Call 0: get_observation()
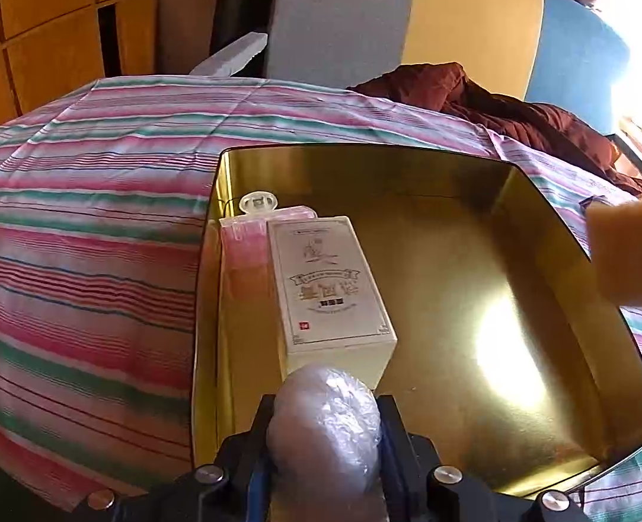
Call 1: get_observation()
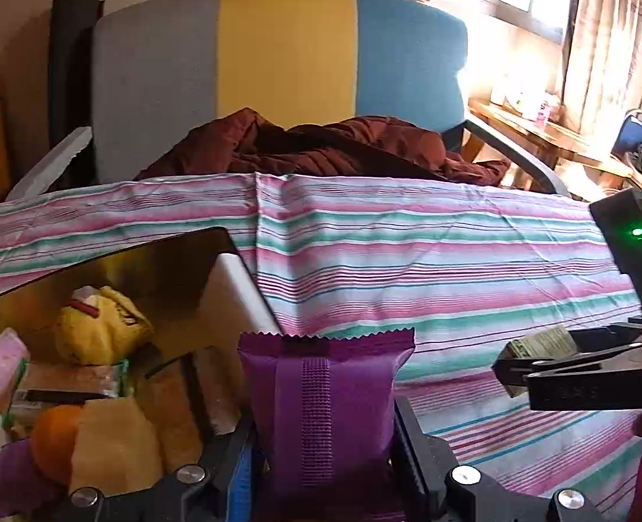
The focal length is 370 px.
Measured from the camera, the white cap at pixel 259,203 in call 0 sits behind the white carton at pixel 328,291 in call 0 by 86mm.
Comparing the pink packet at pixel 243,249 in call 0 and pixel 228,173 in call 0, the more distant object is pixel 228,173 in call 0.
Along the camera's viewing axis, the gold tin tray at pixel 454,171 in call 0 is 321mm out.
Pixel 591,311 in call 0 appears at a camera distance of 225mm.
